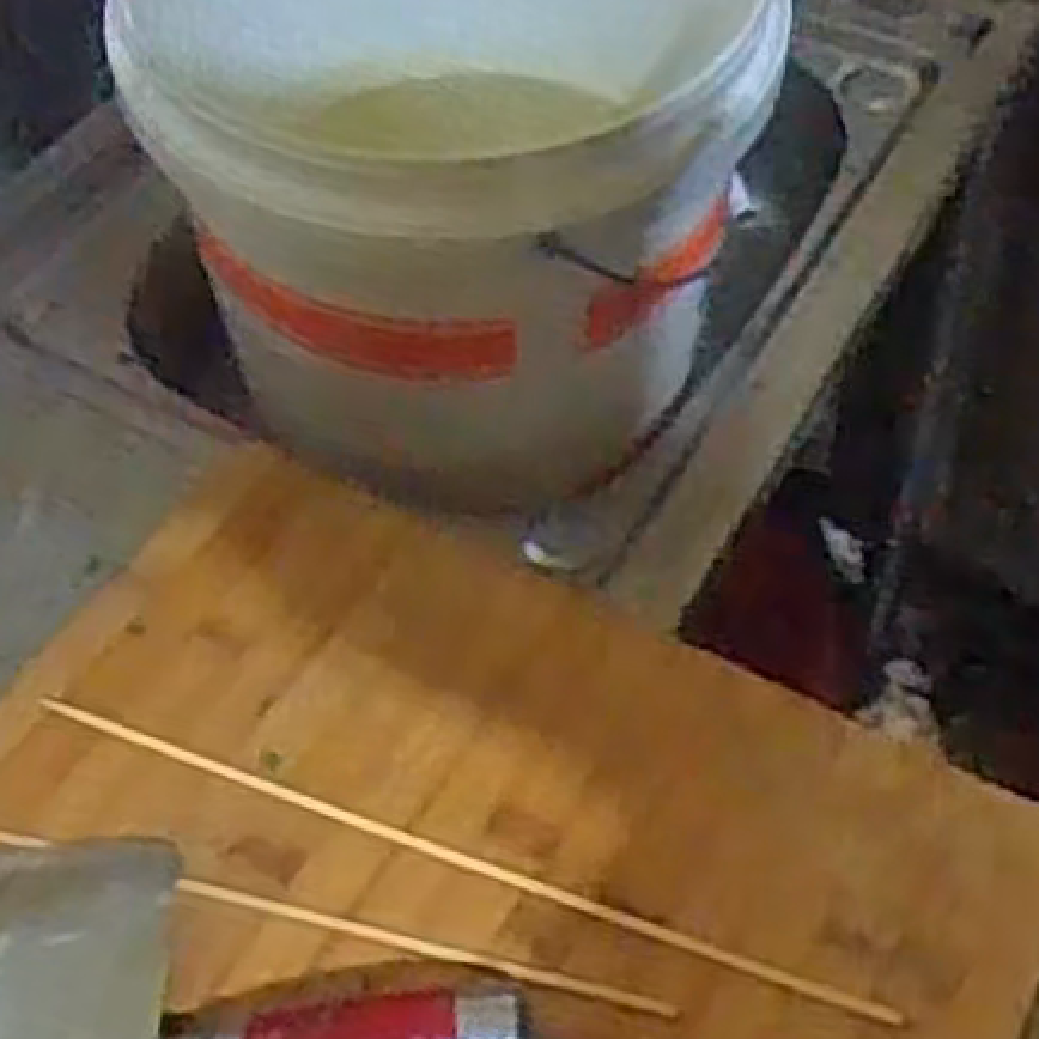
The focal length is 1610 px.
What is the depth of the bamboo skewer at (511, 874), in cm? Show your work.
Opposite edges: (45, 706), (902, 1026)
Real size ≈ 30.0 cm
Size in pixels = sqrt((902 - 45)^2 + (1026 - 706)^2) = 915 px
Depth = focal length * real size / size in pixels = 1610 * 30.0 / 915 = 52.8 cm
